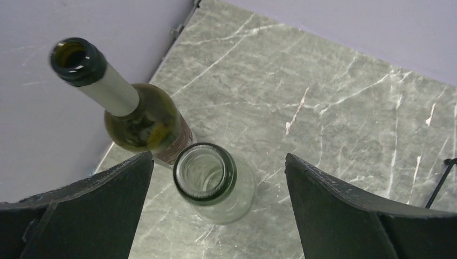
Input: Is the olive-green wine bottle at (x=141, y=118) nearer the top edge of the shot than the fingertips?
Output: Yes.
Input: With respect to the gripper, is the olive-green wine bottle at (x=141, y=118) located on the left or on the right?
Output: It's left for the olive-green wine bottle at (x=141, y=118).
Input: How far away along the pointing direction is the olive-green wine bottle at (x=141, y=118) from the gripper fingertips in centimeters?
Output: 6.1 cm more.
